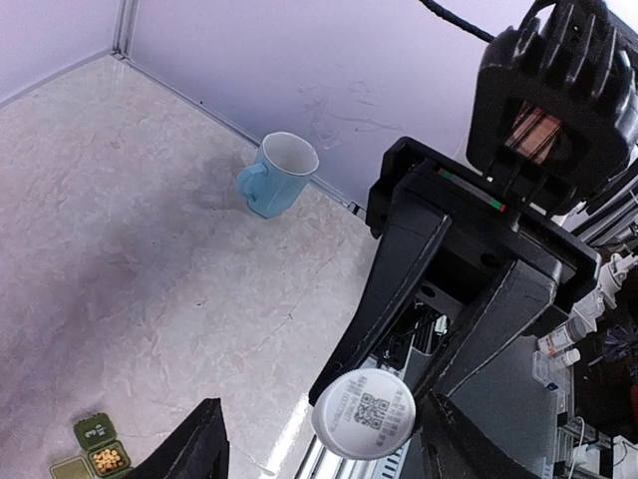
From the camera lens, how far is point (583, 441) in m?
0.531

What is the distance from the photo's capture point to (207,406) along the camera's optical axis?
0.085 meters

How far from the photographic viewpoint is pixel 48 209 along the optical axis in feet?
1.216

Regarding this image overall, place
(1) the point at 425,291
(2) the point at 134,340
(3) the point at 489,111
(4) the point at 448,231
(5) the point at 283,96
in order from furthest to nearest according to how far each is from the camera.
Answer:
(5) the point at 283,96
(2) the point at 134,340
(1) the point at 425,291
(4) the point at 448,231
(3) the point at 489,111

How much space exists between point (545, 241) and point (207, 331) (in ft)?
1.216

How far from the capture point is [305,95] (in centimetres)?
59.5

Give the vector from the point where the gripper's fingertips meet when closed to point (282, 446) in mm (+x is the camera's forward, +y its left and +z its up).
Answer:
(258, 44, -184)

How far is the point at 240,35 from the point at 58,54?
0.371m

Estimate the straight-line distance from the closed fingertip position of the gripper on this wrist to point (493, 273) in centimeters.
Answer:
7.7

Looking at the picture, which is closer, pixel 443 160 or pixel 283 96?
pixel 443 160

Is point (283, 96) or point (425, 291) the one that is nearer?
point (425, 291)

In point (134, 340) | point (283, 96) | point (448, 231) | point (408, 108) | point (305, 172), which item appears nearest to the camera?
point (448, 231)

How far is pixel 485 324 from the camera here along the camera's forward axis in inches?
3.91

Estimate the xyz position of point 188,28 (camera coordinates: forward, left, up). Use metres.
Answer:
(0.575, 0.259, 0.417)

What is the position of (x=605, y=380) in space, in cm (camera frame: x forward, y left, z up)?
(219.7, -249.7, -122.9)

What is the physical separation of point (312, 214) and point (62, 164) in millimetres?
407

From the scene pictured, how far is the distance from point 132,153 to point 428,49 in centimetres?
48.2

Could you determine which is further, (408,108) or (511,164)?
(408,108)

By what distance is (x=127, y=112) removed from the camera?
520 mm

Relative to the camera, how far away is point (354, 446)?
0.079m

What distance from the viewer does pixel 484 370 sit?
0.548 meters

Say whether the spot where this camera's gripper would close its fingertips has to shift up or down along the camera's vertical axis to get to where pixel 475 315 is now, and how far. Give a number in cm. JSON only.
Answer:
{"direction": "up", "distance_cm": 2.7}

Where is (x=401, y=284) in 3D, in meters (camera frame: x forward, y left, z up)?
(0.110, -0.026, -0.014)

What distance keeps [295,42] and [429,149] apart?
50.9 cm

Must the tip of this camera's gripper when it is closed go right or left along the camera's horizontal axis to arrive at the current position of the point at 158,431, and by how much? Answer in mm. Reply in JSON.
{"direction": "left", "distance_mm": 171}

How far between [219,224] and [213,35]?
0.380m

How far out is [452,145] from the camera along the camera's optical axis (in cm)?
55.7
